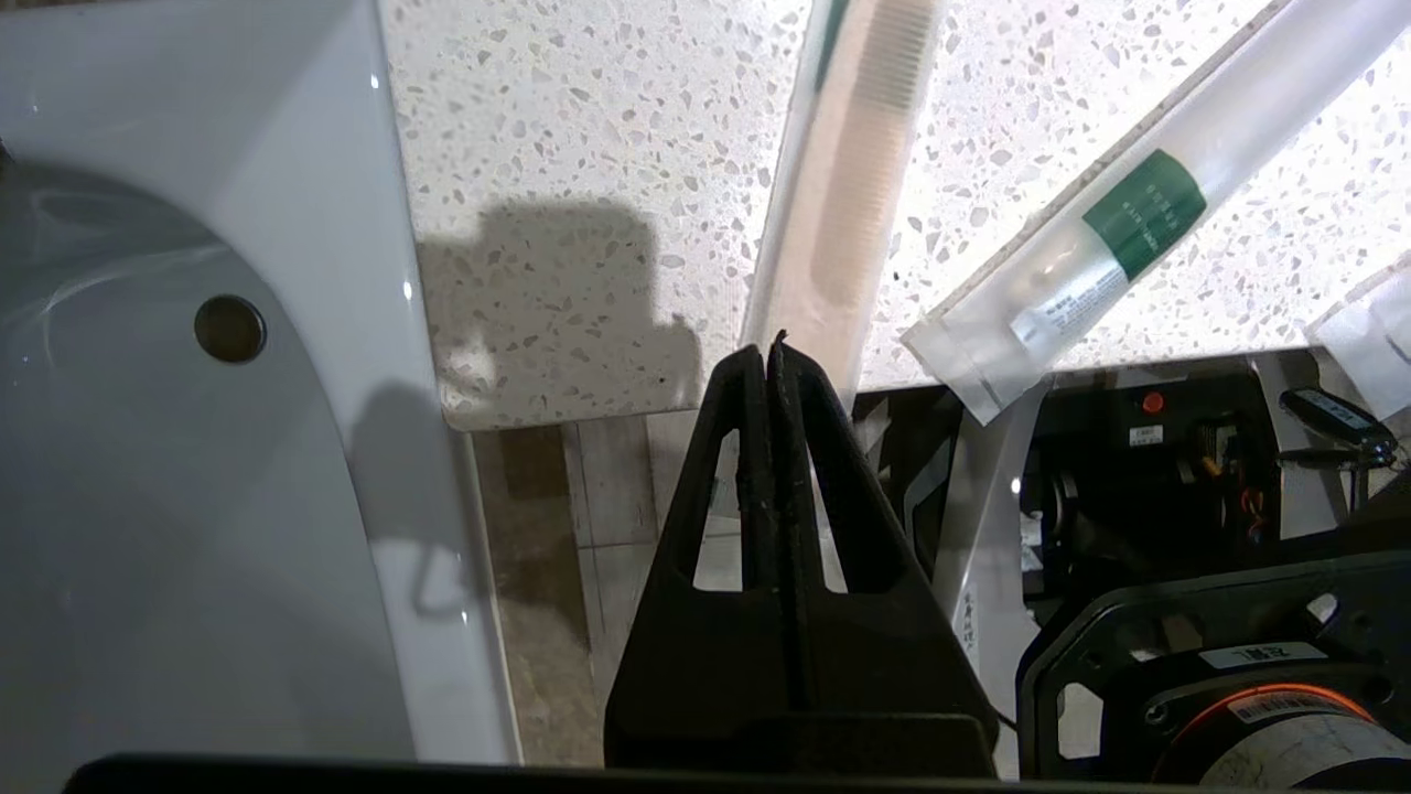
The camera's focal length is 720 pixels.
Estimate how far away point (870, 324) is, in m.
0.214
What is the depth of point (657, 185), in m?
0.208
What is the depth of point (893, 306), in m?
0.215
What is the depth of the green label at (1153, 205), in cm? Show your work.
Physical span ≈ 2.8 cm
Endpoints: (1108, 246), (1189, 175)
Apparent span = √((1189 - 1108)² + (246 - 175)²) = 108 px
Distance = focal length × physical span / apparent span = 720 × 2.8 / 108 = 18.7 cm
